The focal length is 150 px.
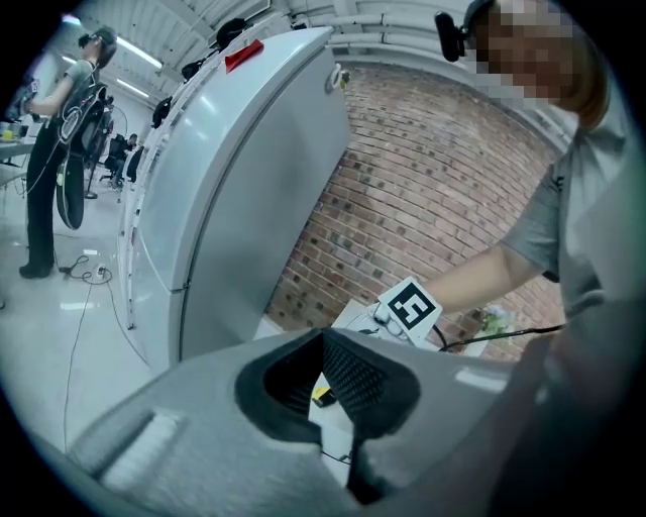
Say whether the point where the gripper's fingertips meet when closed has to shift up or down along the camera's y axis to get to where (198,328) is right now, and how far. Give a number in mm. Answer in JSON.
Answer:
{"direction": "down", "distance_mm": 193}

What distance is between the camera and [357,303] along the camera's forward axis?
2.379 feet

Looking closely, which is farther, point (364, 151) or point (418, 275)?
point (364, 151)

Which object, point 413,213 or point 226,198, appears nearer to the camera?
point 226,198

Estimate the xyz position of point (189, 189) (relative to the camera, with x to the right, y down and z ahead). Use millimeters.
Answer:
(-291, -148, 252)

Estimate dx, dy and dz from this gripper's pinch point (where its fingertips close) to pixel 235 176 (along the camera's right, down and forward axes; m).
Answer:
(-0.214, -0.244, 0.195)

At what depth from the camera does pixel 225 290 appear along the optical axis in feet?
1.511

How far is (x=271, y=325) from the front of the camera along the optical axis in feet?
2.854

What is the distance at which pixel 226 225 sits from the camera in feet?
1.166

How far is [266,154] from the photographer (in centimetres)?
34.5

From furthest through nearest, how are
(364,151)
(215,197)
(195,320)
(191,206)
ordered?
1. (364,151)
2. (195,320)
3. (215,197)
4. (191,206)

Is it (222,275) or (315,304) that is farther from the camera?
(315,304)

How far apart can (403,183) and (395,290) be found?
686mm

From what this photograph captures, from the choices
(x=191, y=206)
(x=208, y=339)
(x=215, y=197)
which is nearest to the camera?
(x=191, y=206)

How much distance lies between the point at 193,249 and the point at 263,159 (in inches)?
11.36

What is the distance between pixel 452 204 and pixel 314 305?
0.882 meters

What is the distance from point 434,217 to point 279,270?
2.656 ft

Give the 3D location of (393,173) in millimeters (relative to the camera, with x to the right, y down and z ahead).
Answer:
(360, -433, 688)

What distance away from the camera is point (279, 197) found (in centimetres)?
48.2

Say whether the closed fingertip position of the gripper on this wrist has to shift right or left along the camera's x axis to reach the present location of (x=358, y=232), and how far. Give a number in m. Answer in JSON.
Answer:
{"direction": "right", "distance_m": 0.168}

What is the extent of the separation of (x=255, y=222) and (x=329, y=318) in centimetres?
59.2

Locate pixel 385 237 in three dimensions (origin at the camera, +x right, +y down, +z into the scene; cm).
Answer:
(29.7, -9.3, 69.9)

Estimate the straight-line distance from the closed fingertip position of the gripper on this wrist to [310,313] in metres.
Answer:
0.740

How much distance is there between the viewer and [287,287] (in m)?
0.843

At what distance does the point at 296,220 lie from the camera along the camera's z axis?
661 mm

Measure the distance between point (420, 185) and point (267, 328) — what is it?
1.183 metres

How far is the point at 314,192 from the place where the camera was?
67.0 cm
